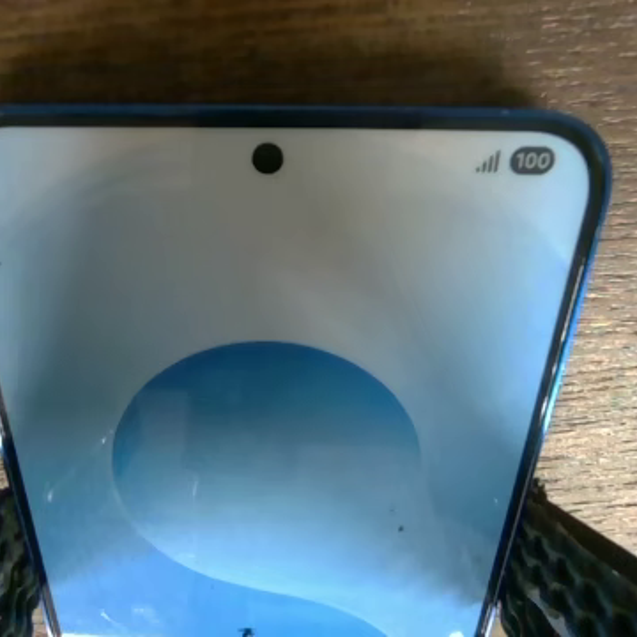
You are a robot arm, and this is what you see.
Q1. If I want the fingers aimed exactly at the phone located at column 269, row 282, how do I shift them without going forward?
A1. 0.1 cm to the right, then 4.8 cm up

Q2. Camera distance of the phone located at column 269, row 282?
A2. approximately 6.5 cm

